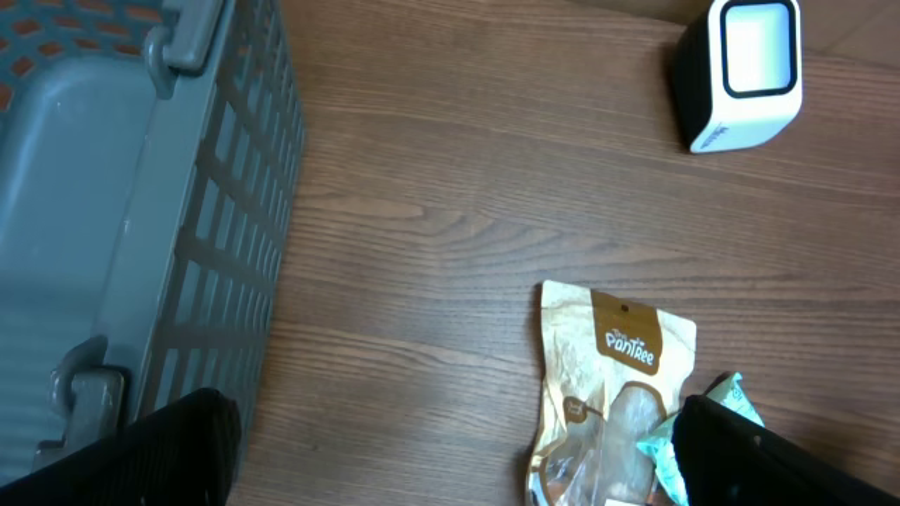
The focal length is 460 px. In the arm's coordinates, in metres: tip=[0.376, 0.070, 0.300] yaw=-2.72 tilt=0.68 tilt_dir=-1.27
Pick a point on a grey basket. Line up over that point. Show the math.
Grey basket: at (179, 149)
Going straight down, the gripper lands at: (414, 371)
Offset right in the image ≈ -0.084 m
Offset up in the image ≈ 0.076 m
Image right, in the arm's axes = (cos(yaw), sin(yaw)) = (cos(-2.72), sin(-2.72)) = (-0.912, -0.409)
Image up, in the arm's axes = (-sin(yaw), cos(yaw)) = (0.409, -0.912)
Move = offset right × image right + offset up × image up = -0.084 × (-0.912, -0.409) + 0.076 × (0.409, -0.912) = (0.108, -0.035) m
New position = tip + move = (0.376, 0.070) + (0.108, -0.035) = (0.484, 0.035) m
Length of the move = √(0.108² + (-0.035)²) = 0.114 m
Lined up already (within 0.02 m)? 0.114 ≥ 0.02, so no
